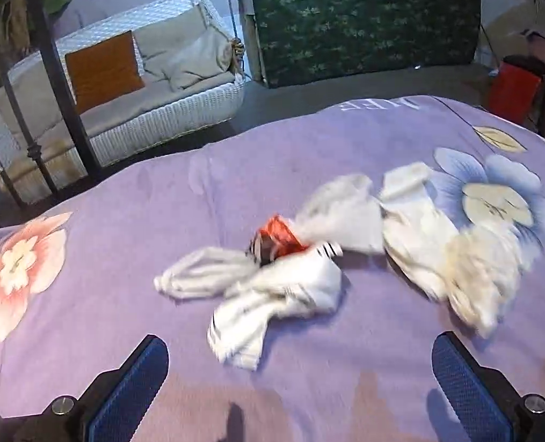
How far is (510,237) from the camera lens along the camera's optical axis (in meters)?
0.211

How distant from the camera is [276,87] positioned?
7.116ft

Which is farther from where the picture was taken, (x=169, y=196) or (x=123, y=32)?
(x=123, y=32)

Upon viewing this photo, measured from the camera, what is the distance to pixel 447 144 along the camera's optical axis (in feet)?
0.955

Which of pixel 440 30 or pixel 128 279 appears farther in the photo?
pixel 440 30

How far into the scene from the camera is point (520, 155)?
0.263 meters

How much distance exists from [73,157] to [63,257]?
1070mm

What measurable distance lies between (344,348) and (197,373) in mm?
89

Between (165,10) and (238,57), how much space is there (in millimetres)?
659

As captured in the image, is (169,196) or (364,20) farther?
(364,20)

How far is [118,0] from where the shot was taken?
5.996ft

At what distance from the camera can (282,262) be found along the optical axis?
19.5cm

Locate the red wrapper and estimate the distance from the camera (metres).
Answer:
(277, 235), 0.220 metres

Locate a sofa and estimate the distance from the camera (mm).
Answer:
(139, 72), 1489 mm

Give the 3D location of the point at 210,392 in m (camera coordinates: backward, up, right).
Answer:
(-0.167, -0.096, -0.037)

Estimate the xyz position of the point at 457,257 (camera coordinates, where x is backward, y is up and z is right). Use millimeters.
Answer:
(-179, -21, 113)

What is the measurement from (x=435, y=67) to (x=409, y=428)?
282.6cm

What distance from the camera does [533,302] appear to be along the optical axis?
0.168 m

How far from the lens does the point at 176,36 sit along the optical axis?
143.3 centimetres
